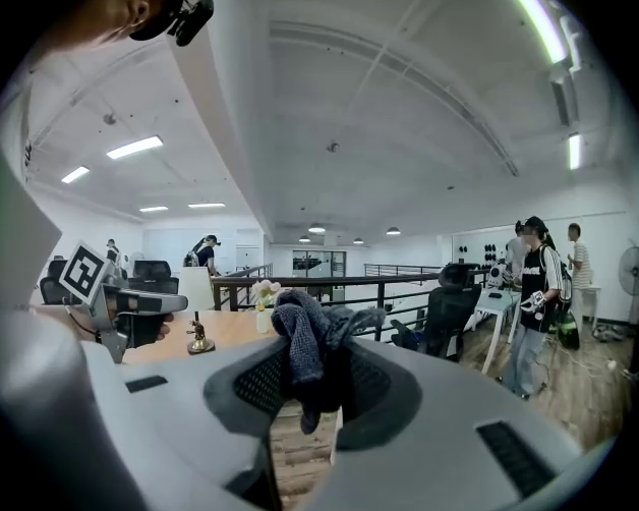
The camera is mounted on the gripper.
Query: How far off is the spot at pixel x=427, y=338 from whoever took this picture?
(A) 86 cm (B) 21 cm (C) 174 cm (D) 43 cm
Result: (A)
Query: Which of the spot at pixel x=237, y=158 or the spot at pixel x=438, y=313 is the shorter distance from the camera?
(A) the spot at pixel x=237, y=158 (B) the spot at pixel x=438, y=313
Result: (B)
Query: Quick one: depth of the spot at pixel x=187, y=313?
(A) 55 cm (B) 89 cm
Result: (B)
